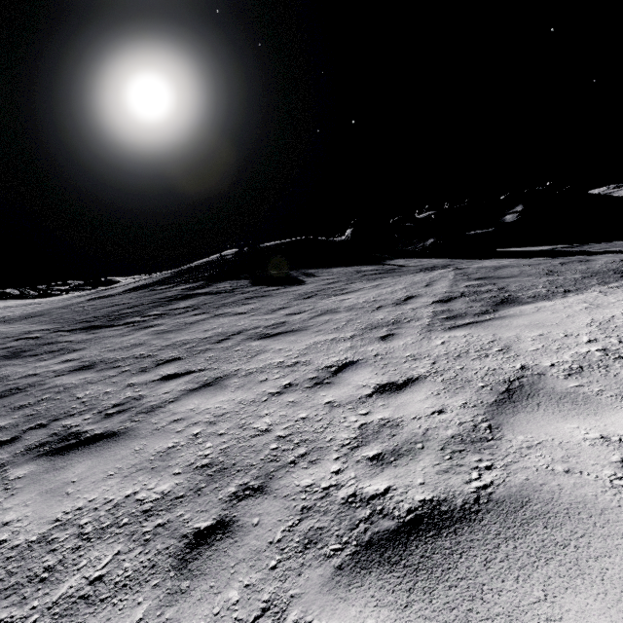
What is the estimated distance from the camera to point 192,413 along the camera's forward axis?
4039 millimetres

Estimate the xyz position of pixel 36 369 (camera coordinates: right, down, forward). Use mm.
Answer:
(-6621, 1395, 7500)

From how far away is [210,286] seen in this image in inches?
663

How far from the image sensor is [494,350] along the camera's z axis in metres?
3.81

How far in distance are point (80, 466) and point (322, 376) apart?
115 inches

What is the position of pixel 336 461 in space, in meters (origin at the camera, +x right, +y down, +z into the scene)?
(0.20, 1.21, 2.52)

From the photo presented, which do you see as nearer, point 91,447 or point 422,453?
point 422,453

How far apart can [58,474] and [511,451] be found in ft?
13.9

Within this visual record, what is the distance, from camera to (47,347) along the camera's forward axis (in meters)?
9.55

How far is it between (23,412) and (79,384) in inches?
39.0

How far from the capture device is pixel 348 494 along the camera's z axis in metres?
2.11

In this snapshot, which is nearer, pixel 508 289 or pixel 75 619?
pixel 75 619

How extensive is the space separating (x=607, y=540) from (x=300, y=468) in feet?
6.01

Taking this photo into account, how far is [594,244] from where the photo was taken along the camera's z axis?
17.5 metres

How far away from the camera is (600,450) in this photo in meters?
1.89

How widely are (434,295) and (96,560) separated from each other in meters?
7.37

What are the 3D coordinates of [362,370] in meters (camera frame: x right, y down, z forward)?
(0.70, 0.80, 4.24)

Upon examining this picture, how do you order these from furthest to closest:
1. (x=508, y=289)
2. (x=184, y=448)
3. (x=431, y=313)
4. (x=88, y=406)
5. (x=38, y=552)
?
(x=508, y=289) → (x=431, y=313) → (x=88, y=406) → (x=184, y=448) → (x=38, y=552)

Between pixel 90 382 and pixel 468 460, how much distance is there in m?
6.70

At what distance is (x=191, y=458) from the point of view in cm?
302

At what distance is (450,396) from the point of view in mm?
3039

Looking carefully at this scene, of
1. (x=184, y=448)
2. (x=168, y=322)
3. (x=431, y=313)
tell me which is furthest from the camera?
(x=168, y=322)
